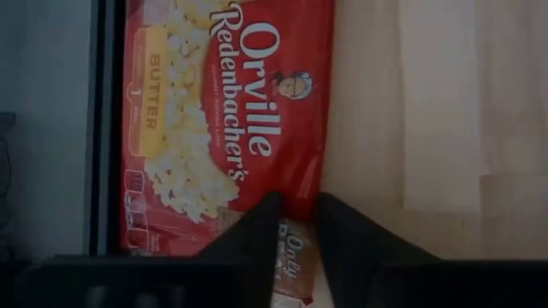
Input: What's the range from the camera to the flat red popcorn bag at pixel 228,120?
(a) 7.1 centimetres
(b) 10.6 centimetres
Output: b
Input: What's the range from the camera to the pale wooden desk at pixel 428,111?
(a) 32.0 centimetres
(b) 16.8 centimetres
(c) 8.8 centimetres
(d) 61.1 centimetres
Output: c
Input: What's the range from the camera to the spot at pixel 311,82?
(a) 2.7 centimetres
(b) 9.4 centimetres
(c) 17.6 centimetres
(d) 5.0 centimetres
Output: b
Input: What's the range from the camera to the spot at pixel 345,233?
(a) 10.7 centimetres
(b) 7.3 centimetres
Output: b
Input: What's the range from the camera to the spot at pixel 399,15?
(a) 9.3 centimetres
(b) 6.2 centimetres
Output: a
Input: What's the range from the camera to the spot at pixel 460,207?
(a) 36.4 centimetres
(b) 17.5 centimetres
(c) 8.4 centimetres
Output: c
